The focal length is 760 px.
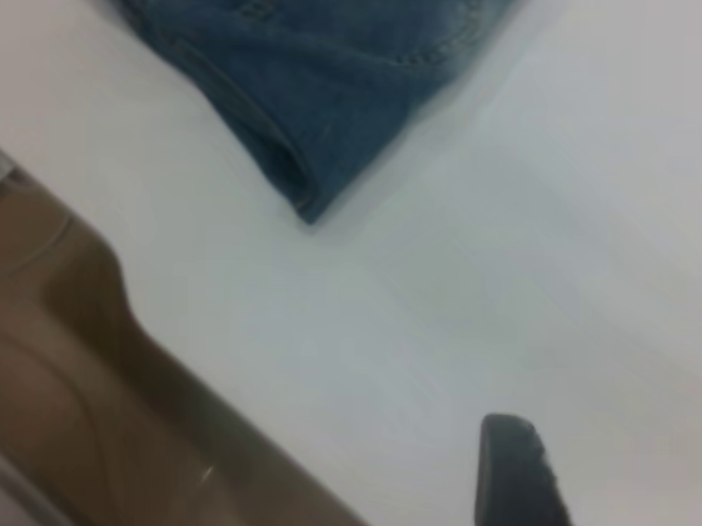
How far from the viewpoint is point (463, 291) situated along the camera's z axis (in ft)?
1.389

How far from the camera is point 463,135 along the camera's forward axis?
45.4cm

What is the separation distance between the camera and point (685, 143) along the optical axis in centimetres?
46.0

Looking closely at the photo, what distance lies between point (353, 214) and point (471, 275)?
2.97 inches

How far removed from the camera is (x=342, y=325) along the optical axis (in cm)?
41.5

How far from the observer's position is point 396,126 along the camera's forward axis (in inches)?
17.66

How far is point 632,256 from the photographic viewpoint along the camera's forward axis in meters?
0.435

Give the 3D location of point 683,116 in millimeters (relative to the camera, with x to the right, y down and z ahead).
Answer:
(203, -89, 466)

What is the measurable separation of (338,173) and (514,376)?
0.491 ft

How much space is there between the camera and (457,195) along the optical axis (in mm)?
442

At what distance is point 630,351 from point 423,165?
156 millimetres

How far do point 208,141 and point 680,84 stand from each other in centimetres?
29.1

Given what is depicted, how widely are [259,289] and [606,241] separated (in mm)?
199

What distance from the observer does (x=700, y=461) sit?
39.9cm

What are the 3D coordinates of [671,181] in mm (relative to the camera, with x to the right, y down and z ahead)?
(189, -48, 452)

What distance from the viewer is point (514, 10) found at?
48.3 centimetres

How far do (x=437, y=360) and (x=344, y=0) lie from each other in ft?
0.742

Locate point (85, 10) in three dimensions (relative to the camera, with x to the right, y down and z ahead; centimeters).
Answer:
(-16.2, -15.5, 47.3)
